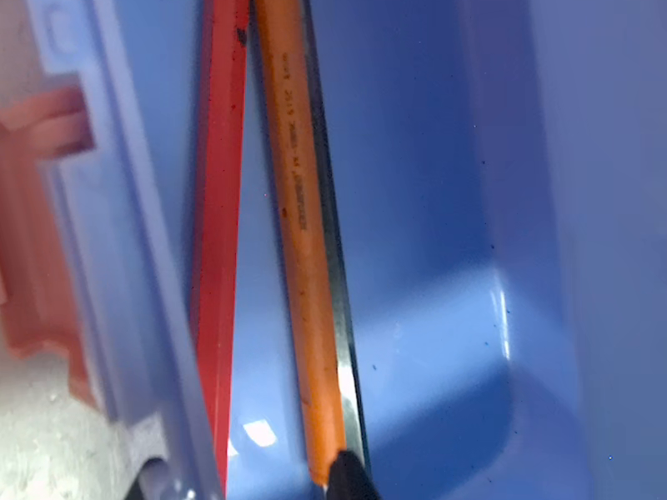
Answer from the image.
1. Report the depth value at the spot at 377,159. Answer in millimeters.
171 mm
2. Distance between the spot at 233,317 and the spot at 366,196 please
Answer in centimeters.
5.2 cm
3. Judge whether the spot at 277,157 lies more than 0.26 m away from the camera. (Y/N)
N
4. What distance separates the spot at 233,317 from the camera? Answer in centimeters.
15.2 cm
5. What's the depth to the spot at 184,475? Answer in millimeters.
84 mm
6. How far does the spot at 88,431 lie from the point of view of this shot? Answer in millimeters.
135 mm
